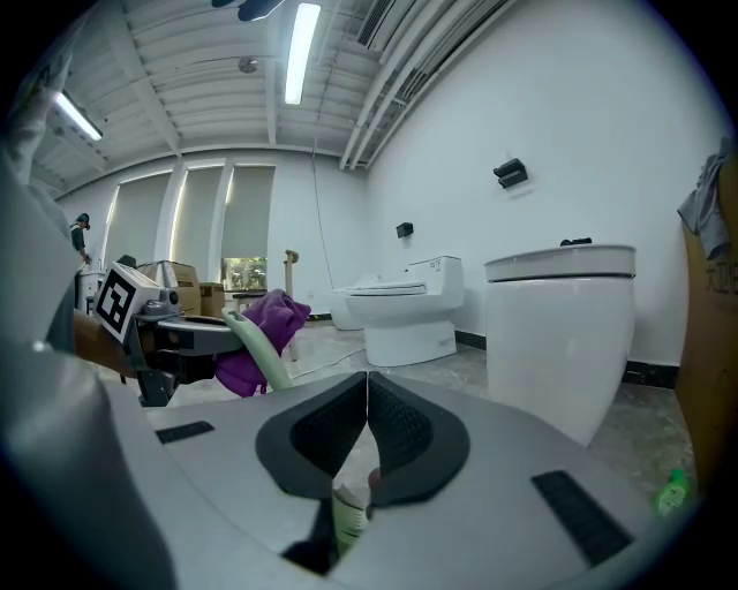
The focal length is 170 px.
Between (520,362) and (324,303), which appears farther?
(324,303)

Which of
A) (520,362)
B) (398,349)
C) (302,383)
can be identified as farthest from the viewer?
(398,349)

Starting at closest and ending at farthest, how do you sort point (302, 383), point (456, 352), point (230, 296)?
point (302, 383), point (456, 352), point (230, 296)

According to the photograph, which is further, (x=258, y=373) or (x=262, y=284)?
(x=262, y=284)

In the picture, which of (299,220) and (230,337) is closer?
(230,337)

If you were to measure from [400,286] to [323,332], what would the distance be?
1189mm

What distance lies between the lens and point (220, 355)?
0.153m

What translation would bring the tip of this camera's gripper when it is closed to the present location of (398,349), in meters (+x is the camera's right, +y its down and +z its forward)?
(0.159, 0.260, 0.799)

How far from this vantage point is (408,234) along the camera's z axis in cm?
172.6

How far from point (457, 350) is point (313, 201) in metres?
2.689

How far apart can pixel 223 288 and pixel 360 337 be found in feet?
5.942

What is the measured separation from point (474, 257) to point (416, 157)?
4.059 feet

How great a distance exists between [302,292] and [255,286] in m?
0.708

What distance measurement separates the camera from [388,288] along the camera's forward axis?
0.824m

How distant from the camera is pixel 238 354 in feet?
0.529

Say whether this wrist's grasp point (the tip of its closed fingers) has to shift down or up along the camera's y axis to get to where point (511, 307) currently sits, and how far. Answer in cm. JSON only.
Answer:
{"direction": "up", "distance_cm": 2.7}

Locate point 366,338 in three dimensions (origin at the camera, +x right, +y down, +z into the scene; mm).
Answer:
(-23, 264, 968)

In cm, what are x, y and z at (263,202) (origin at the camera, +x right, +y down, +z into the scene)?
(-162.2, -136.6, 223.5)

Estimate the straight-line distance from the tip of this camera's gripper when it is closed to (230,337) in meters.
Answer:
0.151

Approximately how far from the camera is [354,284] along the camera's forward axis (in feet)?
8.473

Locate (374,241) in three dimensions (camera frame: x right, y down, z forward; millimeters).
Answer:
(59, -737, 2475)

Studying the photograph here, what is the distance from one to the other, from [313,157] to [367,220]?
4.762ft

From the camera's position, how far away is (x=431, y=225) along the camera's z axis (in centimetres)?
141.7

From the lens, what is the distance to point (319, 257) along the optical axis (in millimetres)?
2450

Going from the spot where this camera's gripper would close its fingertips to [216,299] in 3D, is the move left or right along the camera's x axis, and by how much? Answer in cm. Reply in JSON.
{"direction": "left", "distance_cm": 170.1}

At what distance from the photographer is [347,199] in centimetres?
259.0

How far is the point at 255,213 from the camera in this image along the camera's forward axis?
220.1 centimetres
